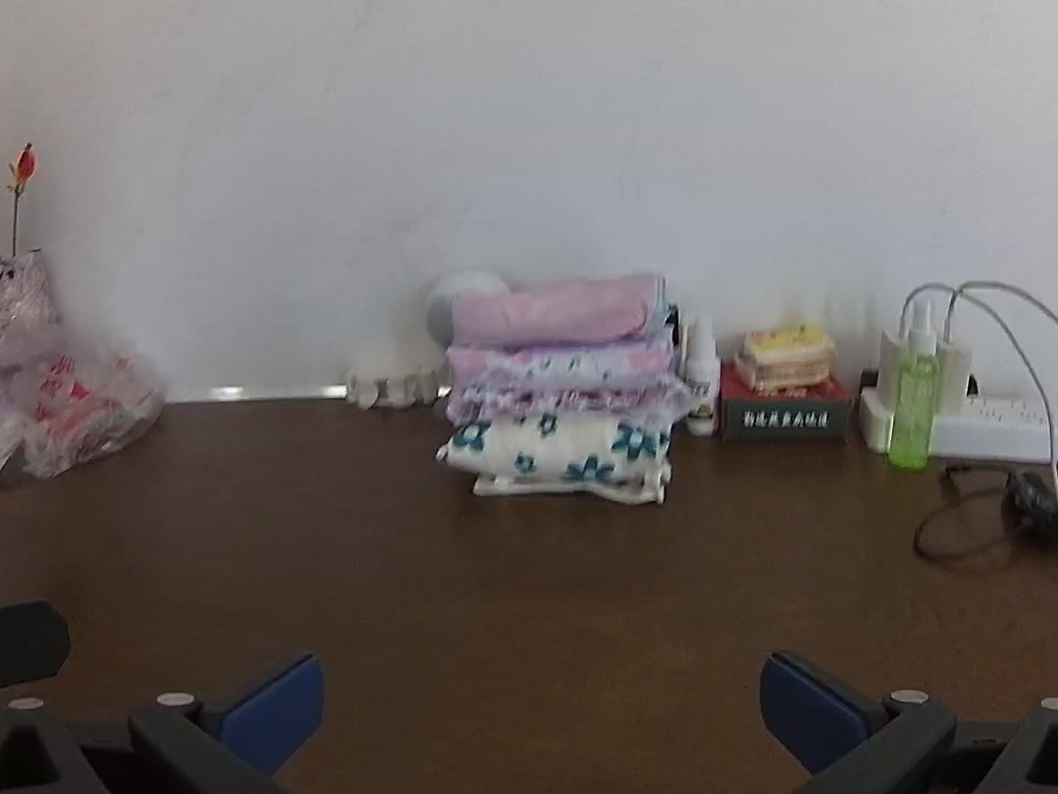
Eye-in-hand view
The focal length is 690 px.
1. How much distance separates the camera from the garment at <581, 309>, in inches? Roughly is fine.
Somewhere near 17 inches.
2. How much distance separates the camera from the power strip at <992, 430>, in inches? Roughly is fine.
Somewhere near 18 inches.
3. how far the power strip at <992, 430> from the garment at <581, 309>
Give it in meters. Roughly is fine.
Approximately 0.34 meters.
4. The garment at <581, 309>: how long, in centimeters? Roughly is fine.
About 14 centimeters.
